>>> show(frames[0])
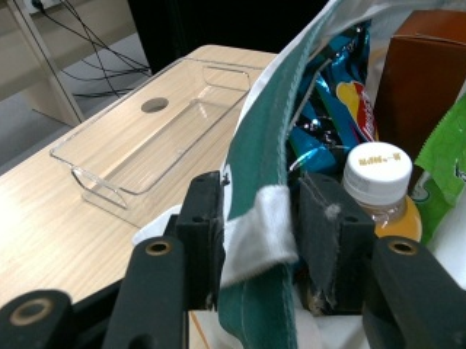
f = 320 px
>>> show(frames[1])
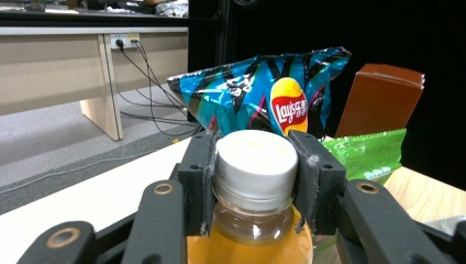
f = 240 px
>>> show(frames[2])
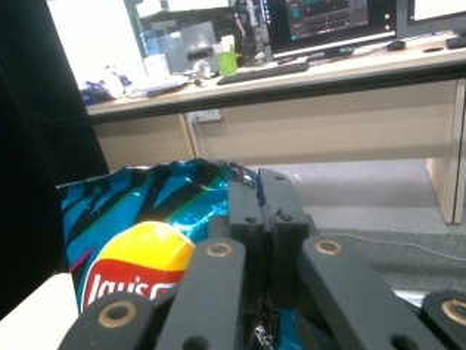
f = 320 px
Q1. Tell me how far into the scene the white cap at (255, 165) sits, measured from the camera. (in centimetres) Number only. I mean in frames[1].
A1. 7.8

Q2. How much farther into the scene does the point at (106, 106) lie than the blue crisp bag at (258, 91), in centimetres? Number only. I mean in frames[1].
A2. 129.7

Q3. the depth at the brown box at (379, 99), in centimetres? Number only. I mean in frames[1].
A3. 19.9

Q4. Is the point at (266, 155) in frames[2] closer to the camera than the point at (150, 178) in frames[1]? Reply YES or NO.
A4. NO

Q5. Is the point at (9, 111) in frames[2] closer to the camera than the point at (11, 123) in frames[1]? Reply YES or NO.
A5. YES

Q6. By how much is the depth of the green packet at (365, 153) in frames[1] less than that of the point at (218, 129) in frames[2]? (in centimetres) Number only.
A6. 140.1

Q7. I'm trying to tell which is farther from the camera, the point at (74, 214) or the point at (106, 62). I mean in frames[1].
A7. point at (106, 62)

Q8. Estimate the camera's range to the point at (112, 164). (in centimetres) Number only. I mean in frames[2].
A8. 192.1

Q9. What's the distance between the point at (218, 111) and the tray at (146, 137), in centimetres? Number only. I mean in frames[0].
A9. 12.2

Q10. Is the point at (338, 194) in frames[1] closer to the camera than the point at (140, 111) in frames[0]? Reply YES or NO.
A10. YES

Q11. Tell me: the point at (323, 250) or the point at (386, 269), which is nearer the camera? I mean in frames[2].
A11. point at (323, 250)

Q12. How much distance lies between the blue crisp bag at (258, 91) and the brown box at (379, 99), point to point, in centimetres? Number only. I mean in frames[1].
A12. 10.4

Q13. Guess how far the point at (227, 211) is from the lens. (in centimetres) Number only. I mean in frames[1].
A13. 8.3

